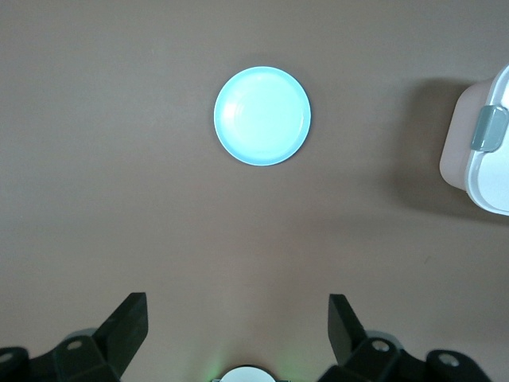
Edge to edge, the light blue plate spans 18.5 centimetres.
In this image, the depth of the light blue plate is roughly 59.7 centimetres.
